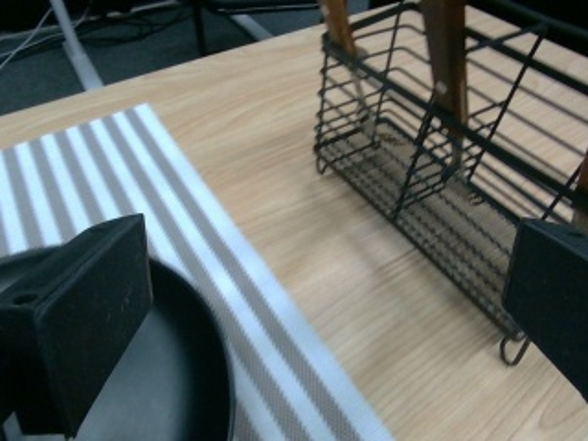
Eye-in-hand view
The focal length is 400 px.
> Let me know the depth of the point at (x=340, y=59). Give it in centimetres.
About 25 cm
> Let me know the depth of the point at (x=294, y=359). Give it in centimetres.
About 24 cm
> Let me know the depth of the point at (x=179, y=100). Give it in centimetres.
About 42 cm
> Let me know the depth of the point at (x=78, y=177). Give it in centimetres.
About 34 cm
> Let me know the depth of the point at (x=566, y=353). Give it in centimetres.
About 8 cm
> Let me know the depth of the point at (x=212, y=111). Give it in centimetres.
About 41 cm
